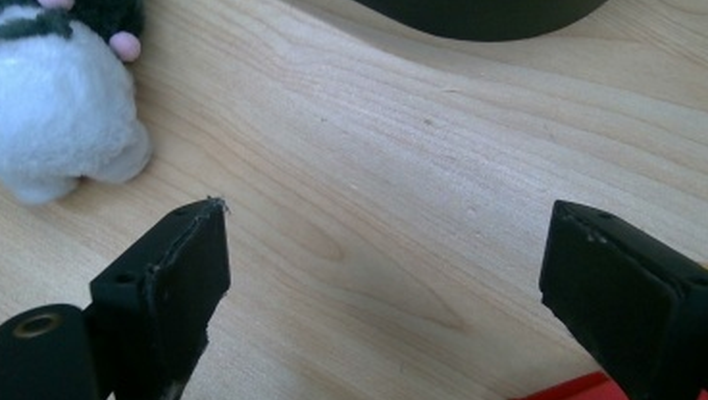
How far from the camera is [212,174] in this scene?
15.8 cm

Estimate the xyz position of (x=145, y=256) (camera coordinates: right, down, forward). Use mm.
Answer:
(-37, 10, 72)

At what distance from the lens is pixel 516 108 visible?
163 millimetres

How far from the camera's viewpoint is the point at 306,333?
0.145 meters

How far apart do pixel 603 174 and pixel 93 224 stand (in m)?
0.192

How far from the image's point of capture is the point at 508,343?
14.4 centimetres

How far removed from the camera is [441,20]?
0.161m

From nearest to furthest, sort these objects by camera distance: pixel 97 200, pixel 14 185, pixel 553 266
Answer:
pixel 553 266 → pixel 14 185 → pixel 97 200

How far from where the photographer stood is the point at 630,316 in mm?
73

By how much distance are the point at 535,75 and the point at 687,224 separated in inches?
3.06

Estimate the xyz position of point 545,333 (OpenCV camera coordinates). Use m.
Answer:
(0.066, 0.046, 0.144)

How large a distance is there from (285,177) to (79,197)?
7.9cm

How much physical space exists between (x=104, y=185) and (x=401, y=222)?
113 millimetres

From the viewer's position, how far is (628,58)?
16.8 centimetres

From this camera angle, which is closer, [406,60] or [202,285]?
[202,285]

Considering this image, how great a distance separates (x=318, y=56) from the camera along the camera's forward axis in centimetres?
16.9

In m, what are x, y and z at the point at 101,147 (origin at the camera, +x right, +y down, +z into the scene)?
(-0.079, -0.017, 0.129)

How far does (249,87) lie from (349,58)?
4.2cm

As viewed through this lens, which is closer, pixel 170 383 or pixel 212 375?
pixel 170 383

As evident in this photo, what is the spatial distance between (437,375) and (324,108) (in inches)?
4.19

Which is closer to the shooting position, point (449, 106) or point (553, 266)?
point (553, 266)

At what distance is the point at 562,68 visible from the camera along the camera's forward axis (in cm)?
16.7

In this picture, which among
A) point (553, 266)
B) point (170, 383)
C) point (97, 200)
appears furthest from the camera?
point (97, 200)
